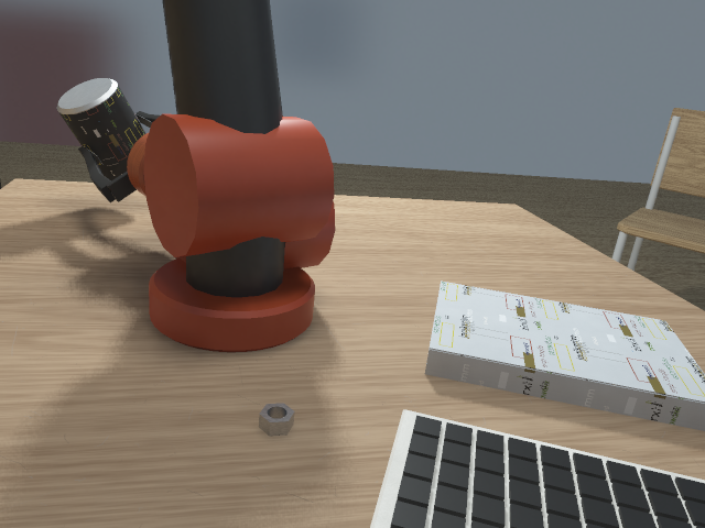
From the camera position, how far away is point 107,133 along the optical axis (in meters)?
0.66

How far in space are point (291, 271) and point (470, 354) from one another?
0.18 m

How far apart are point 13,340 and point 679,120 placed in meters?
2.33

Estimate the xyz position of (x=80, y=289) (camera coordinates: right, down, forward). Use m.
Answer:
(-0.244, 0.023, 0.506)

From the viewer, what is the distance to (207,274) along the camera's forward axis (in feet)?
1.44

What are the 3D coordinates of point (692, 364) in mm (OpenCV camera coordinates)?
(270, 80, 448)

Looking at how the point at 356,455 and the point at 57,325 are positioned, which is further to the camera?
the point at 57,325

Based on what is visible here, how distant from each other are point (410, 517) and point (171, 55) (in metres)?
0.36

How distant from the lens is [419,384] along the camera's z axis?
1.377 ft

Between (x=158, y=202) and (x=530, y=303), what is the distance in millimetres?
343

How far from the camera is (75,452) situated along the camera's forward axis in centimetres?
31.5

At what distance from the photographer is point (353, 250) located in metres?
0.69

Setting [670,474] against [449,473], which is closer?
[449,473]

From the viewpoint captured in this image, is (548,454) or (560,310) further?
(560,310)

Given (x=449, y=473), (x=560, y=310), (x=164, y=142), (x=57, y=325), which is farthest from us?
(x=560, y=310)

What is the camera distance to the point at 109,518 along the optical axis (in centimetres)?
27.6

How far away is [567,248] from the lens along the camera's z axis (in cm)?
79.3

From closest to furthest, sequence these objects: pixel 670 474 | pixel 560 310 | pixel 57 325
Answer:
pixel 670 474
pixel 57 325
pixel 560 310

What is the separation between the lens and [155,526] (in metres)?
0.27

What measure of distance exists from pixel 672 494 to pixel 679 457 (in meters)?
0.07

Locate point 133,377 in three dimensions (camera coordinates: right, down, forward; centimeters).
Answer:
(-15.1, 7.9, 38.8)

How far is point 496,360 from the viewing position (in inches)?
16.53

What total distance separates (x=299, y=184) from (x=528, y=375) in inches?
8.77
